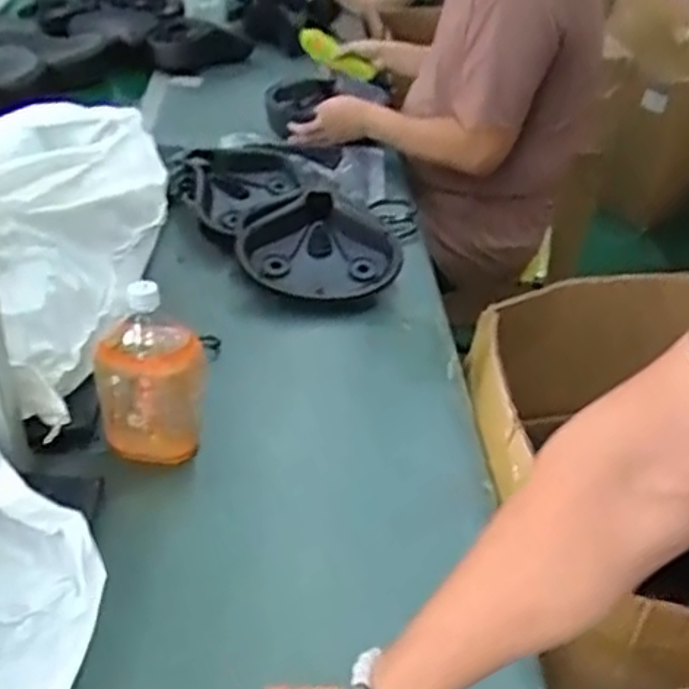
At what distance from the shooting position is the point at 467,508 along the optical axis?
1078mm

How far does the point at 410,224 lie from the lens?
56.37 inches

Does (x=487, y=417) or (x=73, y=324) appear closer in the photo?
(x=73, y=324)

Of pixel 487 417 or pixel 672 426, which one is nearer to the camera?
pixel 672 426

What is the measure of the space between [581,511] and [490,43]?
3.924 ft

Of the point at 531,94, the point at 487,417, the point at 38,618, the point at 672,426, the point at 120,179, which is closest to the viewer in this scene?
the point at 672,426

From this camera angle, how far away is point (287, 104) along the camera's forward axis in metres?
1.92

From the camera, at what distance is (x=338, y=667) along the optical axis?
967mm

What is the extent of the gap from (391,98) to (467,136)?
1.389 ft

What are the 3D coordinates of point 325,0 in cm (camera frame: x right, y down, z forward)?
(-5.8, -104.0, 256.8)

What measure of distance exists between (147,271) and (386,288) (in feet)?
1.18

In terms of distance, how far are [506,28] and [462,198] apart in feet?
1.01

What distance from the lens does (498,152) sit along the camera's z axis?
1.58 metres

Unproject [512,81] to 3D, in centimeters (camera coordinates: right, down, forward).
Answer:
(29.5, -46.1, 149.2)

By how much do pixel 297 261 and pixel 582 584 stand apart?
87.8 centimetres

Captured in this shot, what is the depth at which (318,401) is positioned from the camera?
43.03 inches

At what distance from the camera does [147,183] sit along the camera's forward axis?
47.69 inches

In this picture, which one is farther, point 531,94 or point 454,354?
point 531,94

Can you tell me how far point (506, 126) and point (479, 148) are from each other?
76mm

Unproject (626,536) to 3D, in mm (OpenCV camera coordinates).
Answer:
(147, 100, 439)

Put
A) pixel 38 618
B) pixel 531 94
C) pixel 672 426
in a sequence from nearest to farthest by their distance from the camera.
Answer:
pixel 672 426 < pixel 38 618 < pixel 531 94

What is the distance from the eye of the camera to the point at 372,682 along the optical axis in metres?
0.52

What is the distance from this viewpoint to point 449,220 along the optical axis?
1627mm
